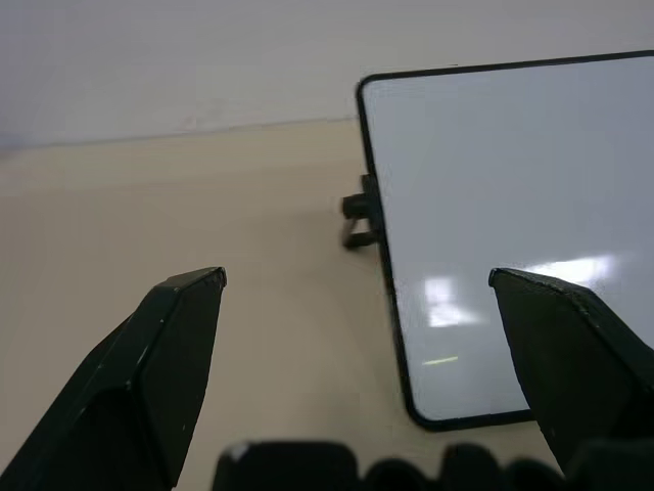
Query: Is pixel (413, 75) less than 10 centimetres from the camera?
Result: no
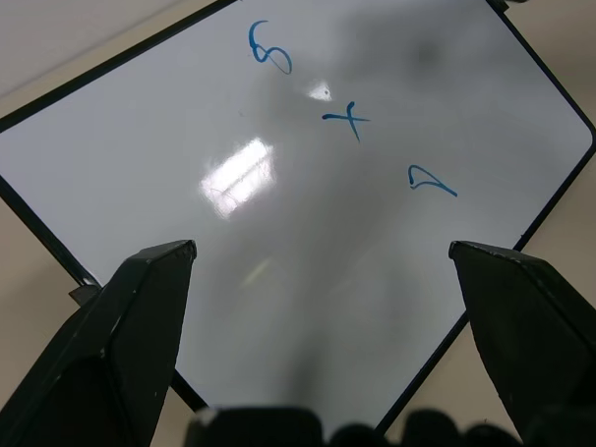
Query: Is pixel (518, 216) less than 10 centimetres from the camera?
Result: no
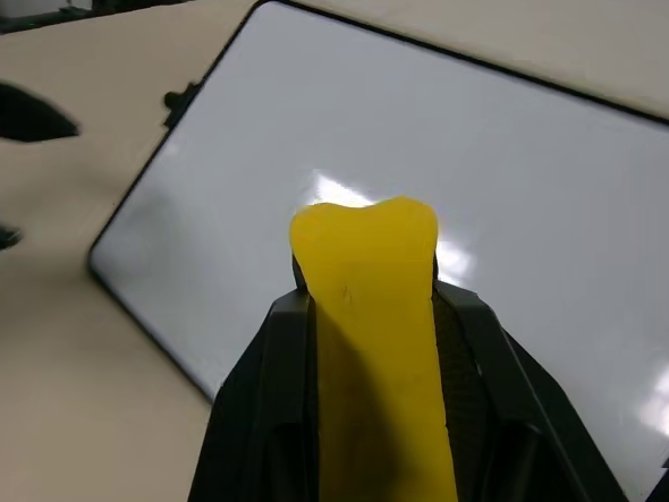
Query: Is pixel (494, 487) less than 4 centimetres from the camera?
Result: no
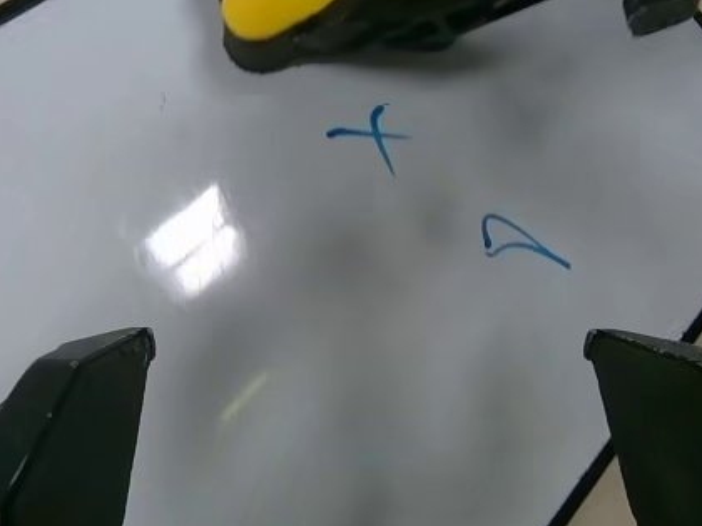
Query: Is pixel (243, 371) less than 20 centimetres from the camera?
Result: yes
